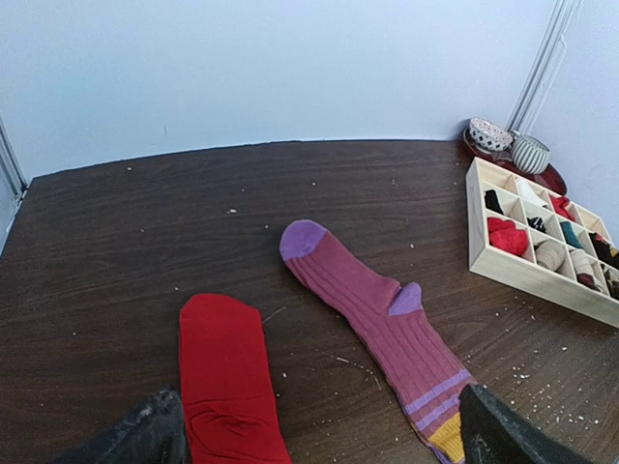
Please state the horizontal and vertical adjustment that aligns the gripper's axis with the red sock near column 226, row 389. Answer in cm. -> left 8.5 cm / down 14.3 cm
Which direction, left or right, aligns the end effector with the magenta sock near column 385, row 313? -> right
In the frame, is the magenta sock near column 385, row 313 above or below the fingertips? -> above
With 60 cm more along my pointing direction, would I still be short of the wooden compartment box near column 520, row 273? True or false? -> false
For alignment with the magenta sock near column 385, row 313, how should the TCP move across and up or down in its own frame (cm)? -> right 6.9 cm / down 13.0 cm
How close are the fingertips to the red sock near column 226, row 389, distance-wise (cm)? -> around 20.4 cm
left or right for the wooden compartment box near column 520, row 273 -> right
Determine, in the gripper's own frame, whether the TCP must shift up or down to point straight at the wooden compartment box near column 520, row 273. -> down
